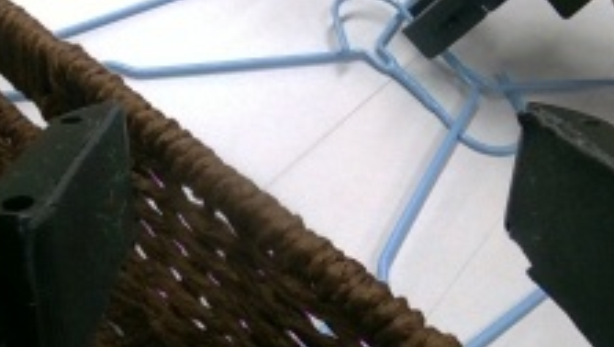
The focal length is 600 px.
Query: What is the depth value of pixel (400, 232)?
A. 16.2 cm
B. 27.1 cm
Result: B.
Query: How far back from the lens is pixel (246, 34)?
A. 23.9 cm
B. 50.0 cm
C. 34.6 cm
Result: C.
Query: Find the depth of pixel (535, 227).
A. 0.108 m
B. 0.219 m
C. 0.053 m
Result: A.
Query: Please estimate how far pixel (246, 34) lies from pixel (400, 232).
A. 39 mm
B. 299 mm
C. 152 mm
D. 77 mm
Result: C.
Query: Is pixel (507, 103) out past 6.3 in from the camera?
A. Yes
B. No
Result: A.
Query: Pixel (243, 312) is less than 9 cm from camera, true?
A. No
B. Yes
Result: A.
